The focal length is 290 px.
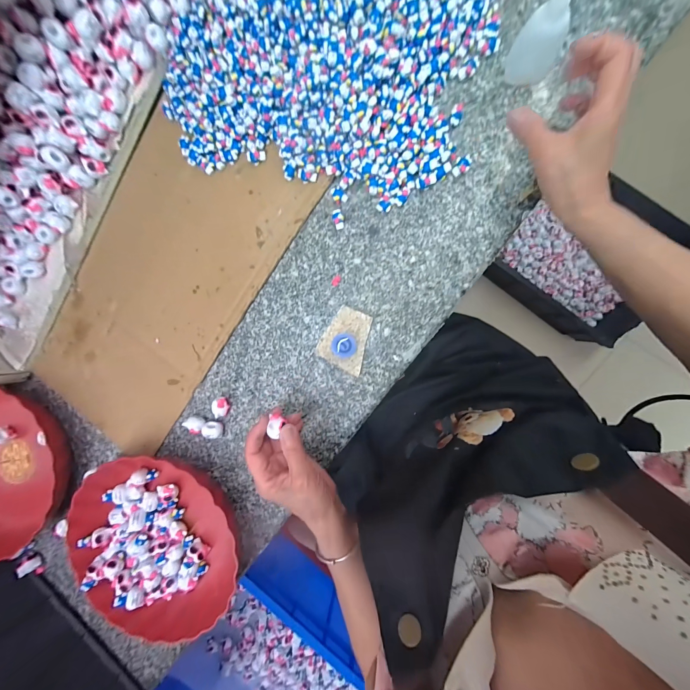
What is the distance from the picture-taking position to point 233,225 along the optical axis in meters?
0.376

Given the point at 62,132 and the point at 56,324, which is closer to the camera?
the point at 62,132

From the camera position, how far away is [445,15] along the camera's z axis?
0.305 meters

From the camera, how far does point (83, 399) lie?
1.420ft

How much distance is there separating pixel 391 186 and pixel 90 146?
14.61 inches

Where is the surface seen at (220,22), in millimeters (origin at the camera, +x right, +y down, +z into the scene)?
(-137, -354, 320)

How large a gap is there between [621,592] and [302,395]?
31.3 centimetres

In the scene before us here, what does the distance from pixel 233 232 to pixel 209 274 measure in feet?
0.209

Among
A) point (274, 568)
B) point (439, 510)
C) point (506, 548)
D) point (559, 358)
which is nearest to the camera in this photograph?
point (506, 548)

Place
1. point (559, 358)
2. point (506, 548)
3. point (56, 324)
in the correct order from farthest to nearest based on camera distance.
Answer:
point (559, 358) > point (56, 324) > point (506, 548)

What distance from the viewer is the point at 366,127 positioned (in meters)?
0.315

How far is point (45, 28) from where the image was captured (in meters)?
0.316

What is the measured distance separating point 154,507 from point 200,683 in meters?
0.626

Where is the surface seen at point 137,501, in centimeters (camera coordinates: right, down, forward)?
(-29.8, 22.4, 41.9)

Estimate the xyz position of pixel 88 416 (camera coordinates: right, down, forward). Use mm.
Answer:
(-384, 107, 437)

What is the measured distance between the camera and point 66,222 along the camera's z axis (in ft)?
1.281

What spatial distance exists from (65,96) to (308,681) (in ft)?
3.698

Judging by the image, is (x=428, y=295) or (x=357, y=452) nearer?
(x=428, y=295)

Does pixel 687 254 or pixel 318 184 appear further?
pixel 318 184

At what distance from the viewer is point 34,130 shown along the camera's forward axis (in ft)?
1.147

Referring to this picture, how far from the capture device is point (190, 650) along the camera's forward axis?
2.273ft

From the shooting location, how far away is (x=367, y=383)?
1.210 ft

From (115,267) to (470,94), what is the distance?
49.9 cm
